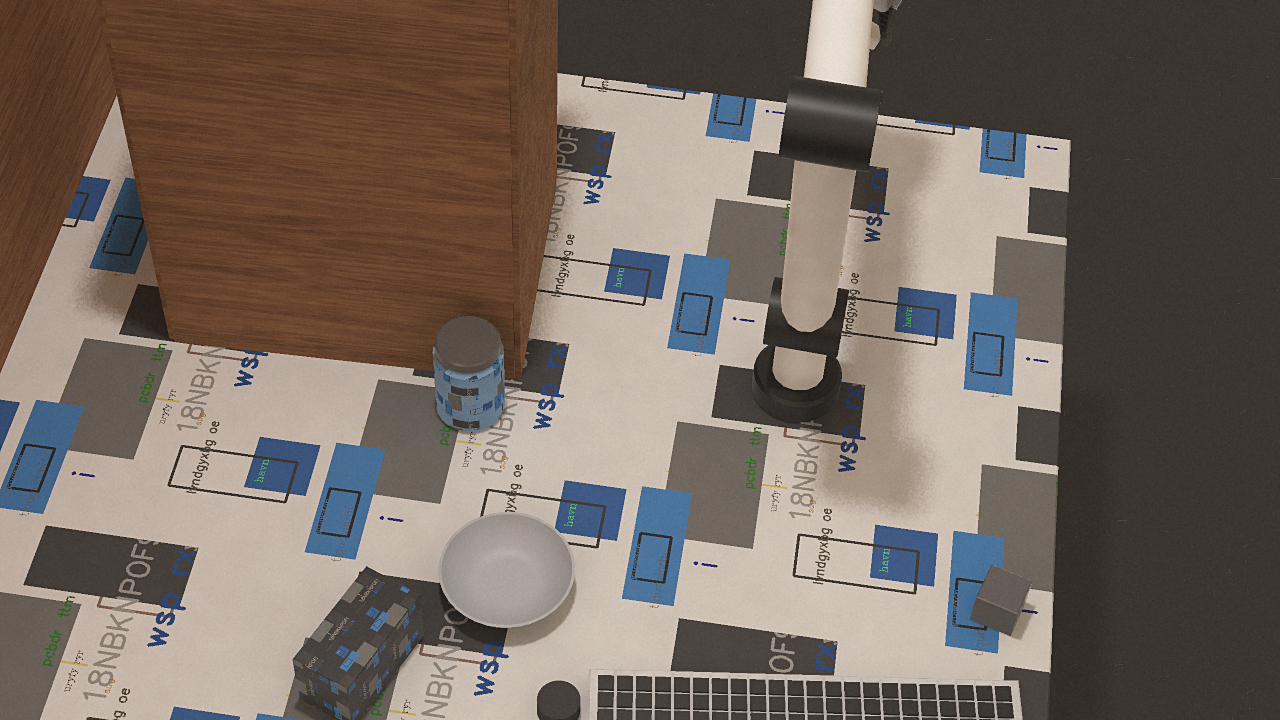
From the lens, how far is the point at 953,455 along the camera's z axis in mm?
2398

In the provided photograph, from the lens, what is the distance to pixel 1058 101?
12.314 feet

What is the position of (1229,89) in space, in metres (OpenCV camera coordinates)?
(1.019, -0.467, 3.786)

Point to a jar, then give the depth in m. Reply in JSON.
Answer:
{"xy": [469, 373], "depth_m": 2.312}

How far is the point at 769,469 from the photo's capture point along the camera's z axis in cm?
237.8

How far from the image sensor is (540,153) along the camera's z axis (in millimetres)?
2383

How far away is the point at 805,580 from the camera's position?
229.2 cm

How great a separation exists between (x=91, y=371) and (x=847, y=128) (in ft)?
3.16

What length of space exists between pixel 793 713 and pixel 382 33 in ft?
2.55

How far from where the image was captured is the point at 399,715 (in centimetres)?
217.8

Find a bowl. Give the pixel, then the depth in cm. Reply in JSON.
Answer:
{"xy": [506, 569], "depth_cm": 228.3}

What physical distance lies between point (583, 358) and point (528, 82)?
0.40m

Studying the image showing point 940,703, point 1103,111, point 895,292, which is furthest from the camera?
point 1103,111

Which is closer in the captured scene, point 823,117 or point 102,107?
point 823,117

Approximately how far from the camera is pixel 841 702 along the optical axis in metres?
2.19

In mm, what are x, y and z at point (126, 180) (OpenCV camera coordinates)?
(-611, -213, 2605)

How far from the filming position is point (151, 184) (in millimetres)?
2250

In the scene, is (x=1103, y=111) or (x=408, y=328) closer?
(x=408, y=328)

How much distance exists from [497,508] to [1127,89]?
6.100 feet
